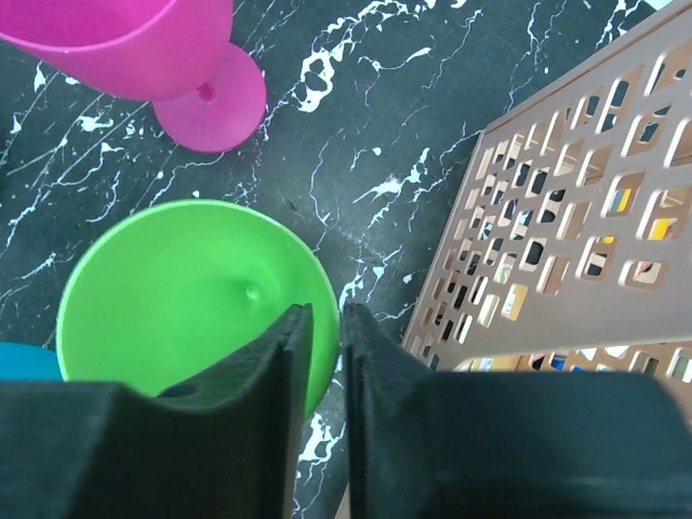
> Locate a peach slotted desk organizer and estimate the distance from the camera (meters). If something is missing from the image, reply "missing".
562,216, 0.157 metres
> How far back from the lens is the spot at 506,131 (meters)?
about 0.251 metres
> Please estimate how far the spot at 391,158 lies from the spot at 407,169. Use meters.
about 0.013 metres
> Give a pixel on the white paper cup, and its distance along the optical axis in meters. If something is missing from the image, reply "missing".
missing
